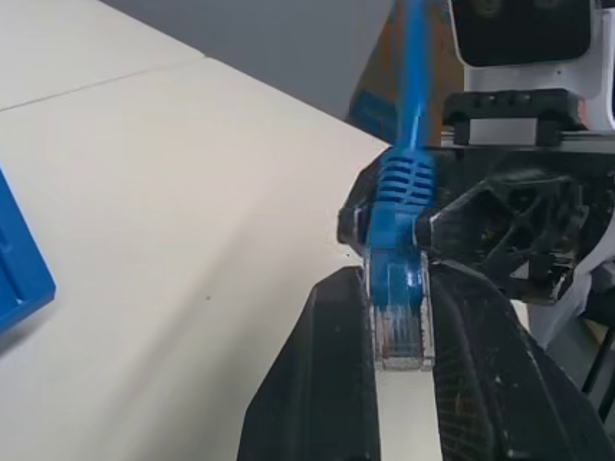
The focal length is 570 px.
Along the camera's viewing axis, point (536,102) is 15.5 cm out.
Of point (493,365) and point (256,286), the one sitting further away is point (256,286).
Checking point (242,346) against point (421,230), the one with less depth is point (421,230).
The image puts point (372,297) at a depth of 9.4 cm.
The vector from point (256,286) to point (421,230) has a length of 23.0 cm.
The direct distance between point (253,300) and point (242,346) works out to 3.7 cm.
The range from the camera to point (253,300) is 31.1 cm.
